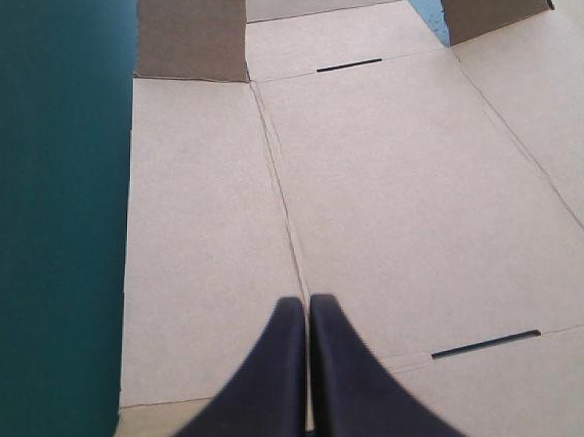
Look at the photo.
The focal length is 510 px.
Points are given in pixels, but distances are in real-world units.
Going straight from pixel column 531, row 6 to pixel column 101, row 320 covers 0.463m.
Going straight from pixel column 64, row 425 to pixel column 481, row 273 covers 0.239m.
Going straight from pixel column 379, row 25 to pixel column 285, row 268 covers 0.302m.
